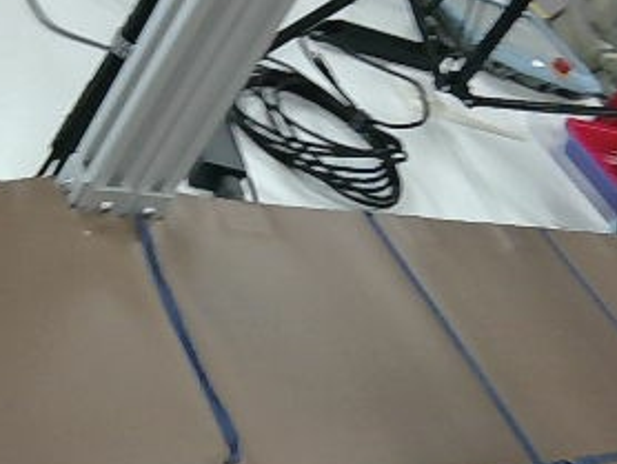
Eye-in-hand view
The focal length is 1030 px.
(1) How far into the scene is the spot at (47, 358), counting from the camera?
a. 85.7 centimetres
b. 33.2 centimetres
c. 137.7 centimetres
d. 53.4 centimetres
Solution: d
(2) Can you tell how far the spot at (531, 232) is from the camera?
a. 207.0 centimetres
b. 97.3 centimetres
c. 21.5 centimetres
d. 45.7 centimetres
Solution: b
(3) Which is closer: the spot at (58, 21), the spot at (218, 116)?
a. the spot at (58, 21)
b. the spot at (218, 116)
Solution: b
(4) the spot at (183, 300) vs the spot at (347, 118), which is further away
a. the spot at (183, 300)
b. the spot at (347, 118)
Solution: b
